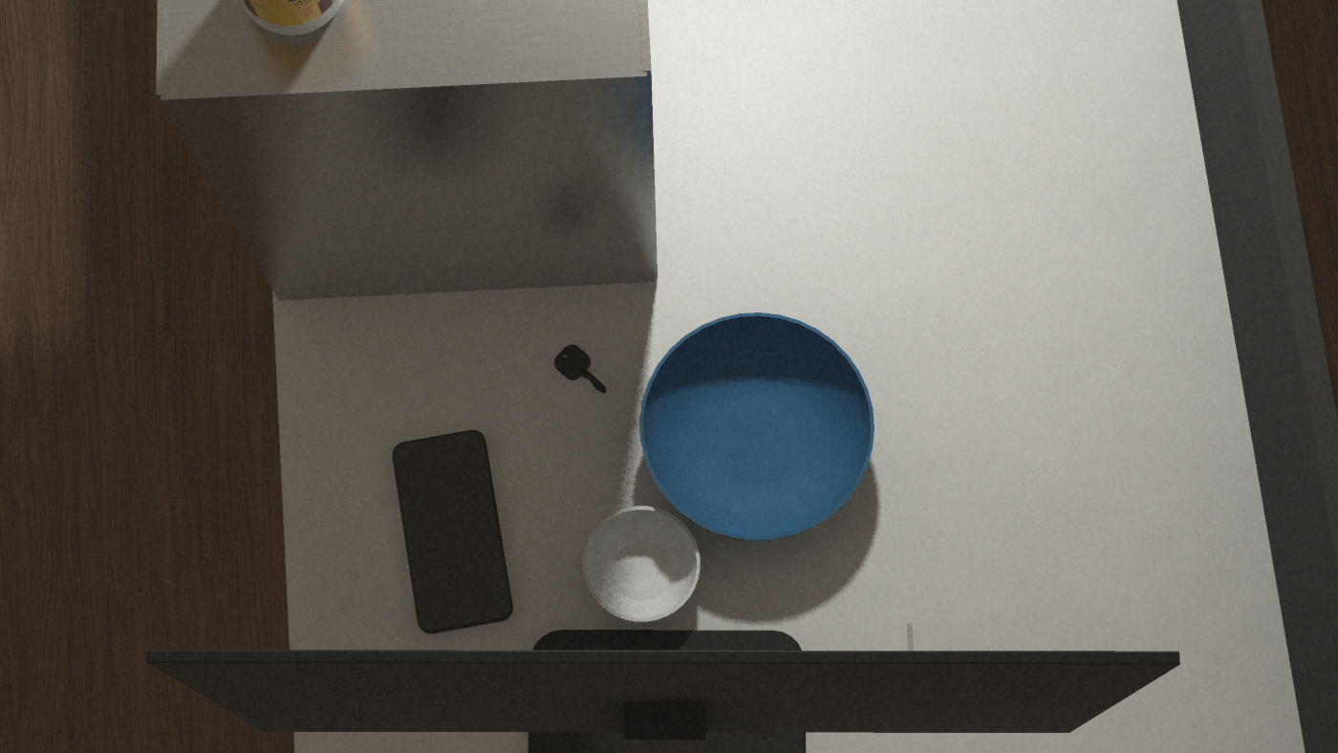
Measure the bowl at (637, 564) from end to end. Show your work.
Actual size ≈ 9.4 cm
Edges: (583, 564), (700, 564)
Apparent size = 700 - 583 = 117 px
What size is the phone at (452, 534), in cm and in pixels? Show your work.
Actual size ≈ 16.0 cm
Edges: (436, 436), (467, 627)
Apparent size = √((467 - 436)² + (627 - 436)²) = 193 px
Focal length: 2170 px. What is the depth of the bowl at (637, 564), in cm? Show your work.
Depth = focal length × actual size / apparent size = 2170 × 9.4 / 117 = 174.3 cm
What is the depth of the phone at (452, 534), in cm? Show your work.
Depth = focal length × actual size / apparent size = 2170 × 16.0 / 193 = 179.9 cm
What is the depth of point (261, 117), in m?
1.442
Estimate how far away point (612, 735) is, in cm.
171.7
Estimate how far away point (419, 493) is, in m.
1.771
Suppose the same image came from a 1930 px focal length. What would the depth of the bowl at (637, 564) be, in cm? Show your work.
Depth = focal length × actual size / apparent size = 1930 × 9.4 / 117 = 155.1 cm
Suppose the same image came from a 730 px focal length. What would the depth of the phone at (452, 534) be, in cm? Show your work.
Depth = focal length × actual size / apparent size = 730 × 16.0 / 193 = 60.5 cm
